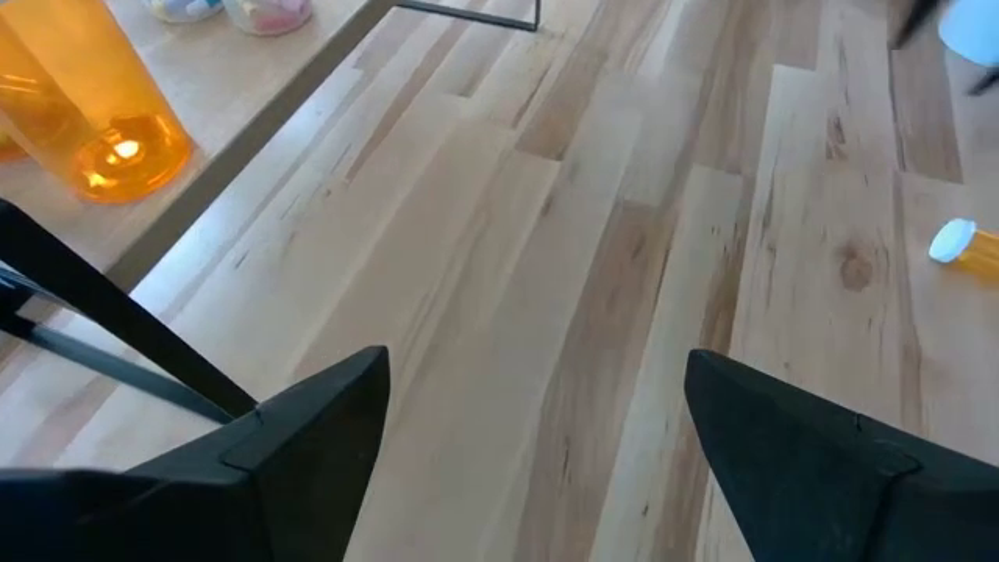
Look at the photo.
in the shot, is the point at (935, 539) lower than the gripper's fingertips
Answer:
yes
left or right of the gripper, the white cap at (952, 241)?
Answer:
right
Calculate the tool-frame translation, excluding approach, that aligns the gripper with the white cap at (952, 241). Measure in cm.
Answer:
26.2 cm to the right / 2.3 cm down
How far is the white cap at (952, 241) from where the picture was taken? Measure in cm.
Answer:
30.4 cm
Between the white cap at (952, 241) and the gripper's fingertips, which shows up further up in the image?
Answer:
the white cap at (952, 241)
